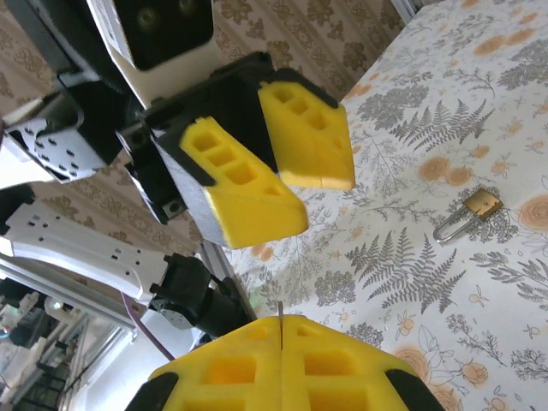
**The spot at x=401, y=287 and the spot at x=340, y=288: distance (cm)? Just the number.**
8.4

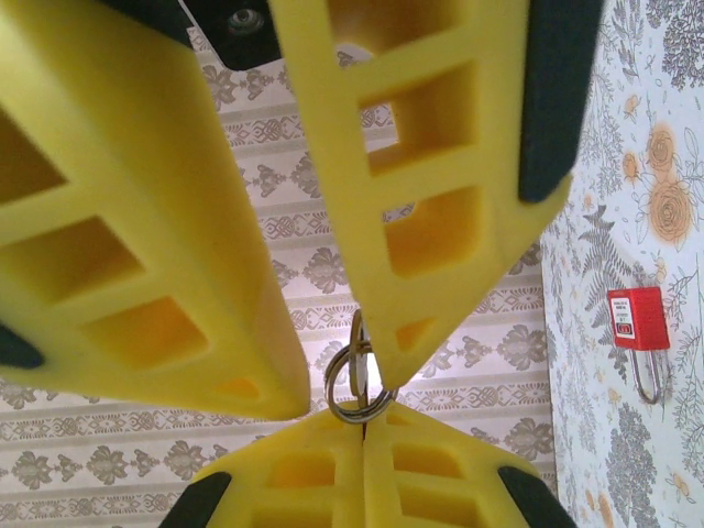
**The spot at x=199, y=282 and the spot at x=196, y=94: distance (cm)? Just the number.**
3.7

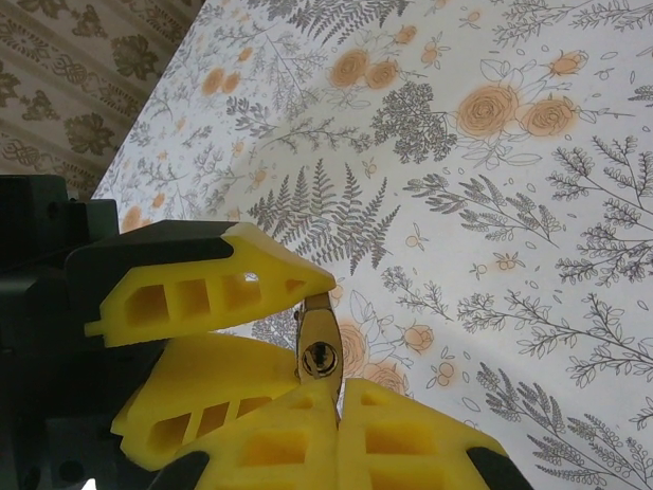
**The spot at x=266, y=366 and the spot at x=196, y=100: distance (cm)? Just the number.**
47.6

